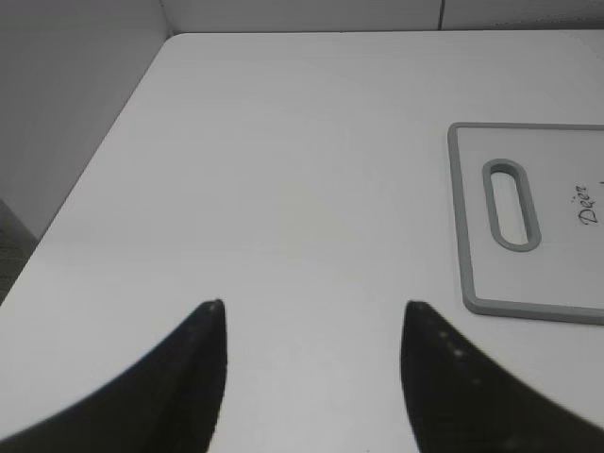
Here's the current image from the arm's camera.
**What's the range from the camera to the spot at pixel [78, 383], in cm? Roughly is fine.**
36cm.

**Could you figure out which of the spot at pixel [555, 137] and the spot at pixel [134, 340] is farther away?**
The spot at pixel [555, 137].

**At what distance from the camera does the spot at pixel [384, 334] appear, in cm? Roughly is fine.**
36cm.

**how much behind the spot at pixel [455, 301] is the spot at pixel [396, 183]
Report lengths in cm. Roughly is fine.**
9cm.

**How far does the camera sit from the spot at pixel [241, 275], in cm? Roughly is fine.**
41cm.

